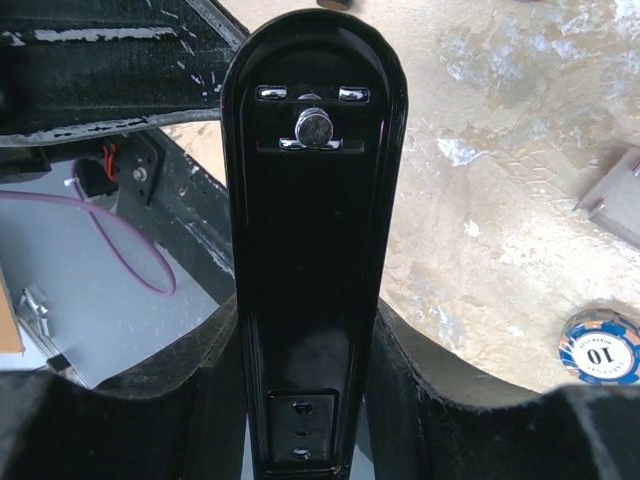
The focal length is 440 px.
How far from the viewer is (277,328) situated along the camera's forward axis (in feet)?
0.36

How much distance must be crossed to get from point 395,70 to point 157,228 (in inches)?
15.85

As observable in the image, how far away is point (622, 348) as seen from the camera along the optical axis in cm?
22.5

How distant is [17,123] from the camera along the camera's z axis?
3.95 inches

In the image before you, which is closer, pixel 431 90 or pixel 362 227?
pixel 362 227

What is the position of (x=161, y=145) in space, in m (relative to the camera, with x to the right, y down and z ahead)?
(-0.148, -0.088, 0.404)

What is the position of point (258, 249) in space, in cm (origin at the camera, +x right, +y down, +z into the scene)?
(-1.4, 0.2, 9.7)

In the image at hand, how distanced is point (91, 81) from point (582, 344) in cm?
25.5

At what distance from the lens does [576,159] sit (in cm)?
22.4

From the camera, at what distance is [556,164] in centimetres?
23.0

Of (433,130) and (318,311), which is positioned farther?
(433,130)

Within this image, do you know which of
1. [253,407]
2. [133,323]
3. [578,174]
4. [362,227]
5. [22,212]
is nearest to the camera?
[362,227]

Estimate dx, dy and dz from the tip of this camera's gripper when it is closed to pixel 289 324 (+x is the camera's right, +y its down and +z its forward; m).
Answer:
(-0.003, -0.007, -0.038)

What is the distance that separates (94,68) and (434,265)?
233 millimetres

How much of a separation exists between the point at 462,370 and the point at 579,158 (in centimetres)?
19.0

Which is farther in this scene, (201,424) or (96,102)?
(96,102)

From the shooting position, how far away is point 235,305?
0.12 m

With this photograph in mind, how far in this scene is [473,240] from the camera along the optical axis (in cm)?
26.8

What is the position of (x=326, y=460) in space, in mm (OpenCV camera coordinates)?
(2, 73, 141)

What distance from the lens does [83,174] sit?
18.37 inches

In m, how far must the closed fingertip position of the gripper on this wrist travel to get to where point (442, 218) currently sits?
0.16

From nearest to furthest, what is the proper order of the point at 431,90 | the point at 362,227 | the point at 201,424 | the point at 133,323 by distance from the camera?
the point at 201,424 < the point at 362,227 < the point at 431,90 < the point at 133,323

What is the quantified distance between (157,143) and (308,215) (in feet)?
1.16

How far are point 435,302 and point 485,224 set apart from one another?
0.218 feet

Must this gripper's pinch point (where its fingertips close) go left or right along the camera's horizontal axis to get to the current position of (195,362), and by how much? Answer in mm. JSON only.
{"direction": "left", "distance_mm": 19}

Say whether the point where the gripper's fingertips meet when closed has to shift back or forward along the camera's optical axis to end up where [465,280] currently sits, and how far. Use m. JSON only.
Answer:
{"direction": "forward", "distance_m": 0.132}

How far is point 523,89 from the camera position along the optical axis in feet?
0.75
